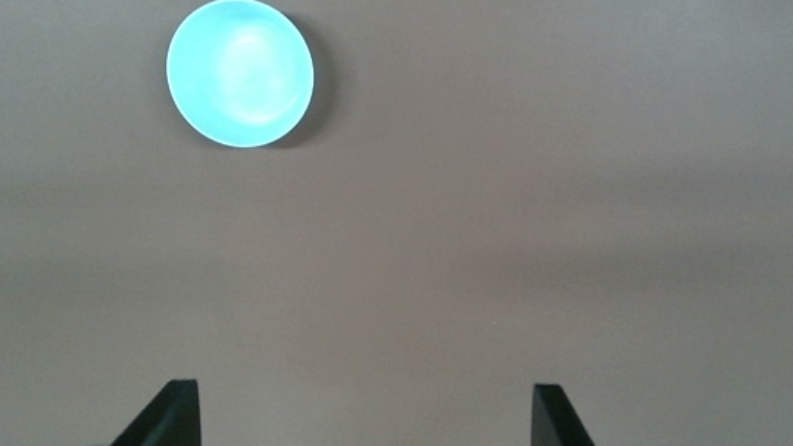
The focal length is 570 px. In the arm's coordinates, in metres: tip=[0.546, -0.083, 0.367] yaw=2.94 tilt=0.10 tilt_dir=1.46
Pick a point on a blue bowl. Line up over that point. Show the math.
Blue bowl: at (239, 62)
Spot straight below the gripper: (388, 170)
Offset right in the picture: about -0.126 m
Offset up in the picture: about 0.097 m
Picture right, in the arm's axes = (cos(yaw), sin(yaw)) = (cos(2.94), sin(2.94)) = (-0.980, 0.200)
Picture up, in the arm's axes = (-sin(yaw), cos(yaw)) = (-0.200, -0.980)
Move = offset right * picture right + offset up * picture up = -0.126 * (-0.980, 0.200) + 0.097 * (-0.200, -0.980) = (0.104, -0.120) m
Goal = tip + move = (0.546, -0.083) + (0.104, -0.120) = (0.650, -0.203) m
Length of the move = sqrt(0.104^2 + (-0.120)^2) = 0.159 m
Lined up before moving (within 0.02 m)? 0.159 >= 0.02, so no
